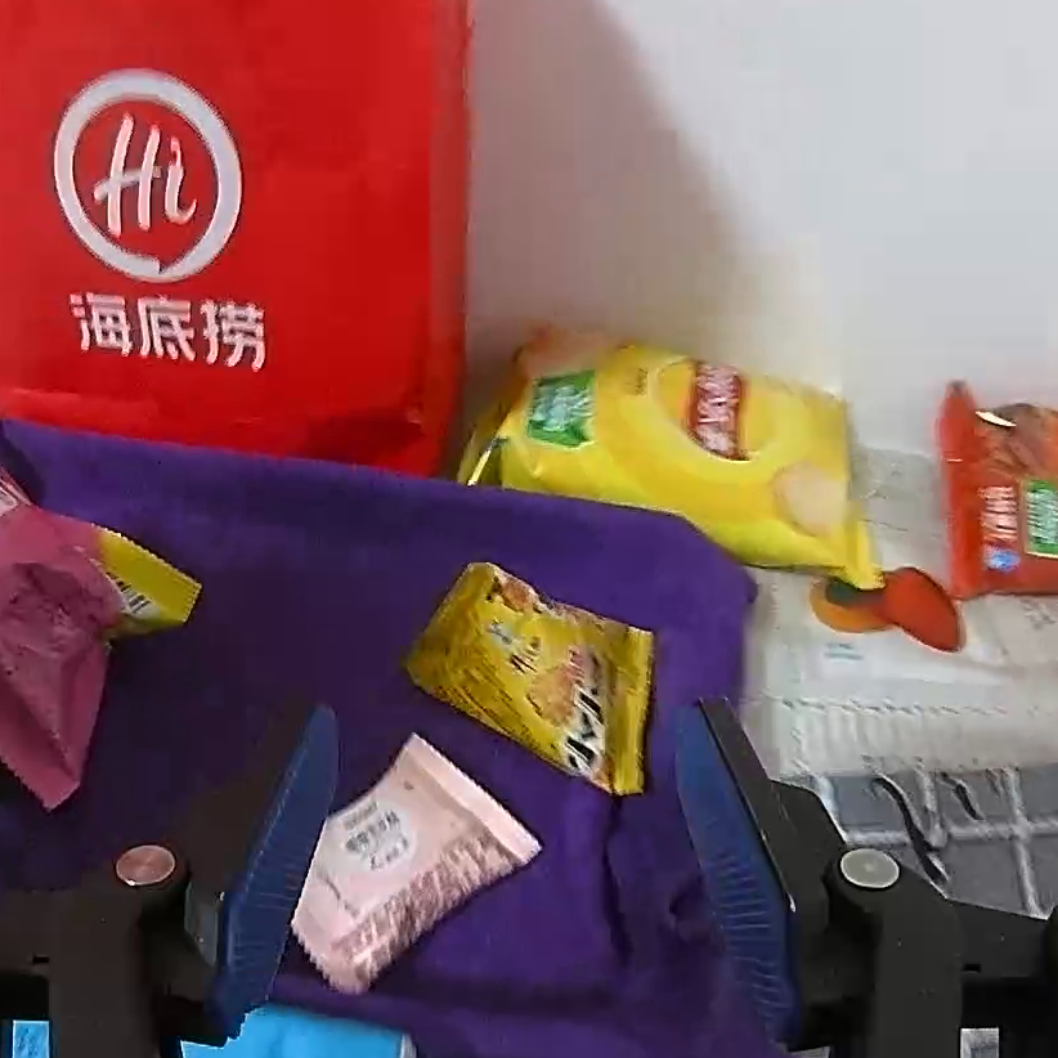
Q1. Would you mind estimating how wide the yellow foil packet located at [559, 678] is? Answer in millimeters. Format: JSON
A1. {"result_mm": 48}

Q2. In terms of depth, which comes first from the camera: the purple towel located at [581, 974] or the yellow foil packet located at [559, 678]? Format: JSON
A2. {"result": "purple towel"}

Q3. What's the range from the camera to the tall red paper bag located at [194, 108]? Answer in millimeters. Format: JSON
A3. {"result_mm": 232}

